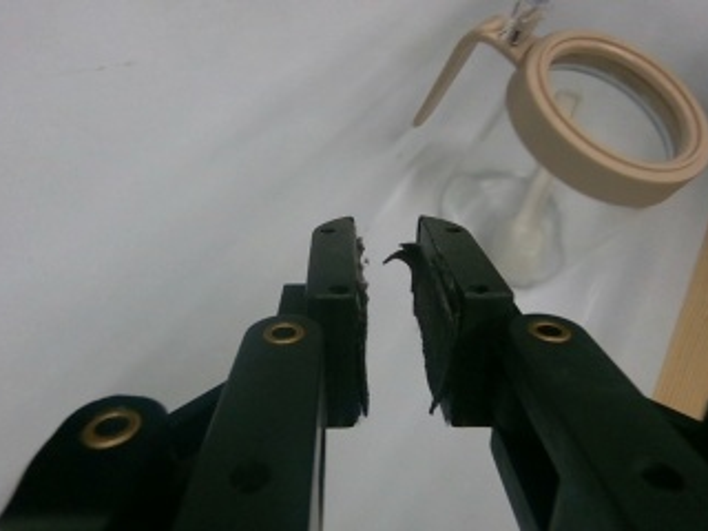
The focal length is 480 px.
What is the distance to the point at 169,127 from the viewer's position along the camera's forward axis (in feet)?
0.79

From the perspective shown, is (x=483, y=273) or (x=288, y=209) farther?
(x=288, y=209)

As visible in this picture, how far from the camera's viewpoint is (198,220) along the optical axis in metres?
0.22

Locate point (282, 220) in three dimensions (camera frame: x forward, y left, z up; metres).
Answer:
(0.232, 0.035, 0.022)

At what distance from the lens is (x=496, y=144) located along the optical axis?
11.61 inches

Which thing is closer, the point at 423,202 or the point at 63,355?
the point at 63,355

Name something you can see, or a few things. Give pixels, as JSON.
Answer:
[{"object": "beige ring", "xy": [609, 118]}]

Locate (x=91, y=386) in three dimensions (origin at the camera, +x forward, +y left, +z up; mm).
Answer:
(178, 98, -45)

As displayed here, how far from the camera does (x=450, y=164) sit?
0.910ft

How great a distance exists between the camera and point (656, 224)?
297mm

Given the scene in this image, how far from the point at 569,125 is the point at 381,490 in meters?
0.15

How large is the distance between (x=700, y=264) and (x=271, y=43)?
0.972 feet

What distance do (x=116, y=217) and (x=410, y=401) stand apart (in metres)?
0.15

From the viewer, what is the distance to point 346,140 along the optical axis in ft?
0.87

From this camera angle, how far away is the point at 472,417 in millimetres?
78

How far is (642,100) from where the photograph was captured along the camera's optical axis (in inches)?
8.14

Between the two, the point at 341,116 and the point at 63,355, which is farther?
the point at 341,116

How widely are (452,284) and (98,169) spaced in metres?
0.20
